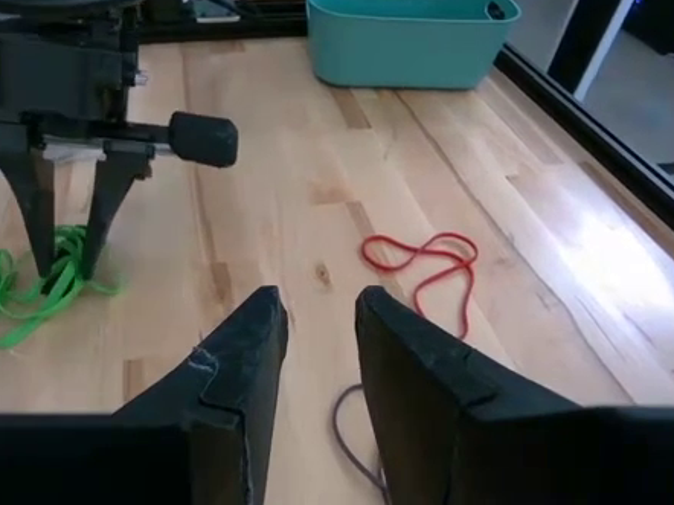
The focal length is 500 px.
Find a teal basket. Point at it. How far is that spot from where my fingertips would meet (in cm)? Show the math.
Where the fingertips would meet: at (328, 310), depth: about 10.9 cm
Teal basket: at (392, 40), depth: about 46.4 cm
Ahead = object depth - fingertip depth = 46.4 - 10.9 = 35.5 cm
Right of the fingertips: about 9.5 cm
Down from the fingertips: about -19.1 cm
Straight-line distance = sqrt(ahead^2 + right^2 + down^2) = sqrt(35.5^2 + 9.5^2 + (-19.1)^2) = 41.4 cm
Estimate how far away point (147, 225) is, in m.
0.35
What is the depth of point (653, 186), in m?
0.39
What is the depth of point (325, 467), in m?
0.24
